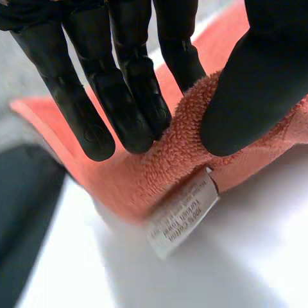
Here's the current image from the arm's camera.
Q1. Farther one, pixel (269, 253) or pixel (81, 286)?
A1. Pixel (81, 286).

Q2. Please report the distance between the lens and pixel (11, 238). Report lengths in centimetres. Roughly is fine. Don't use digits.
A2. Nineteen centimetres.

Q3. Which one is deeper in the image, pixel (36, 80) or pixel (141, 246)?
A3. Pixel (36, 80).

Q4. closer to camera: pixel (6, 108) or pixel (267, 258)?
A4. Pixel (267, 258).

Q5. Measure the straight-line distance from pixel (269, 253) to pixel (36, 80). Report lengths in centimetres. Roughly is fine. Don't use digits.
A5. Sixty centimetres.

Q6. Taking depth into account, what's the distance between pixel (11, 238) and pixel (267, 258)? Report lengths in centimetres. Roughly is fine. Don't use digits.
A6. Eighteen centimetres.

